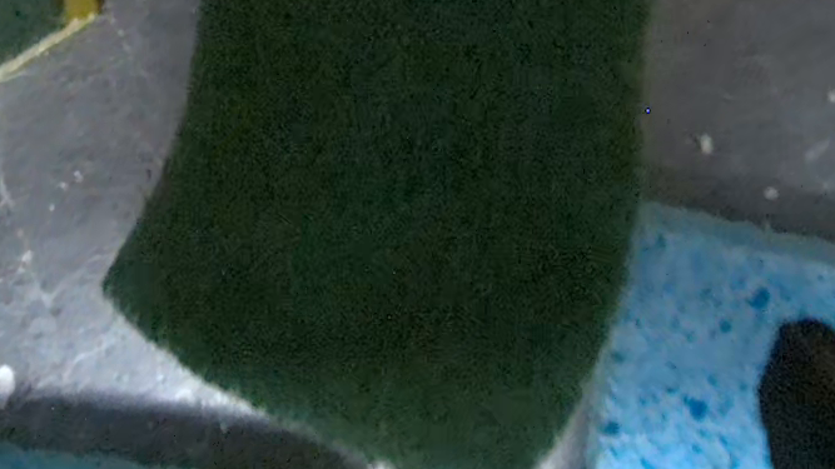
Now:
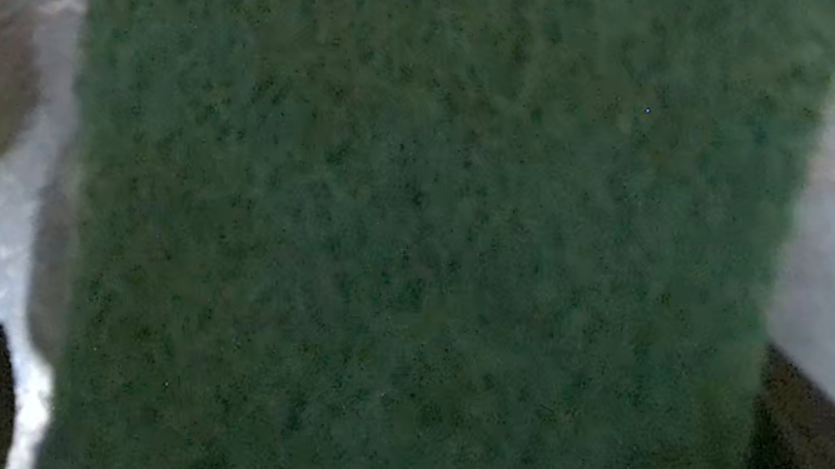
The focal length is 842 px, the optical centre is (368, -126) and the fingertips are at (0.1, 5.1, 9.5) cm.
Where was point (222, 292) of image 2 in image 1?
[298, 1]
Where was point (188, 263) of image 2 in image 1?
out of view
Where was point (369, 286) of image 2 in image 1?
out of view
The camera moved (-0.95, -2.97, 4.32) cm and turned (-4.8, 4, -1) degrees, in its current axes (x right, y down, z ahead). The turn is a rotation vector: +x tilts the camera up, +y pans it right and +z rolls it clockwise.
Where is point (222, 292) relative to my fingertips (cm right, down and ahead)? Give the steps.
In image 1: (298, 1)
Lens distortion: small
With the camera's turn undone = (298, 1) rotated by (4.8, -4, 1) degrees = (238, -71)
Shift in y = -71 − 292 = -363 px
Pixels from centre = -71 − (-126) = 55 px
Depth = (focal length × move down − pixels from centre × move ahead) / shift = (842 × (-2.97) − 55 × 4.32) / (-363) = (-2500.74 − 237.6) / (-363) = -2738.34 / (-363) = 7.5 cm
Right of the camera ≈ -1.3 cm
Down from the camera ≈ 3.5 cm
Offset = (right, down, depth) − fingertips = (-1.3, 3.5, 7.5) − (0.1, 5.1, 9.5) = (-1.4, -1.6, -2.0) cm
Is that point where the fingertips would close? no
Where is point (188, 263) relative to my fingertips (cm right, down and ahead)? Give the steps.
In image 1: out of view, so can't triangulate
Estimated depth ≈ 8.4 cm
Right of the camera ≈ -1.8 cm
Down from the camera ≈ 3.6 cm
Offset = (right, down, depth) − fingertips = (-1.8, 3.6, 8.4) − (0.1, 5.1, 9.5) = (-1.9, -1.5, -1.1) cm
Is that point where the fingertips would close? maybe
